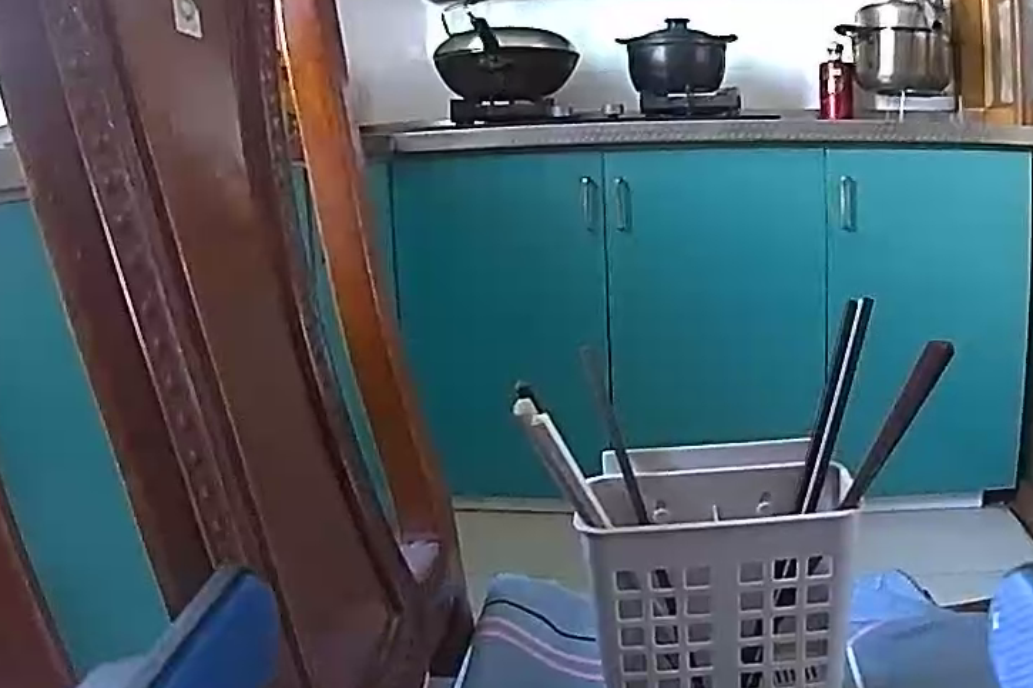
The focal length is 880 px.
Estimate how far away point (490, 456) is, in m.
1.75
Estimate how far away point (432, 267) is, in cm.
167.1
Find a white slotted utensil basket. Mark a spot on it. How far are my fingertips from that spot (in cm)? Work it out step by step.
Where the fingertips would meet: at (629, 557), depth ≈ 13.1 cm
White slotted utensil basket: at (727, 598), depth ≈ 41.8 cm
Forward = object depth - fingertip depth = 41.8 - 13.1 = 28.7 cm
Right of the fingertips ≈ 4.8 cm
Down from the fingertips ≈ 9.9 cm
Total distance = √(forward² + right² + down²) = √(28.7² + 4.8² + 9.9²) = 30.7 cm
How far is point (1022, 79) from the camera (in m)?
1.65
